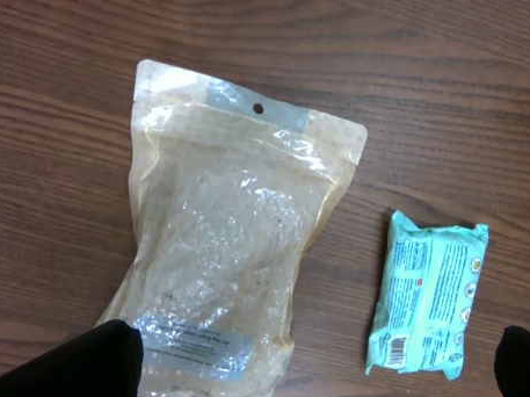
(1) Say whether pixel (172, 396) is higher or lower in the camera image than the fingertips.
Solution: In the camera image, pixel (172, 396) appears lower than the fingertips.
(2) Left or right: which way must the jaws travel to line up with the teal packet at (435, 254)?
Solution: Pretty sure it's right.
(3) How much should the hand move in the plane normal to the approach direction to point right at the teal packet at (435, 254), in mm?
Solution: It's 89mm right and 78mm down.
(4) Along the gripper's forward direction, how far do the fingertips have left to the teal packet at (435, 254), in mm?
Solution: About 162mm.
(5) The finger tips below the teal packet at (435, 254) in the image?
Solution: Yes.
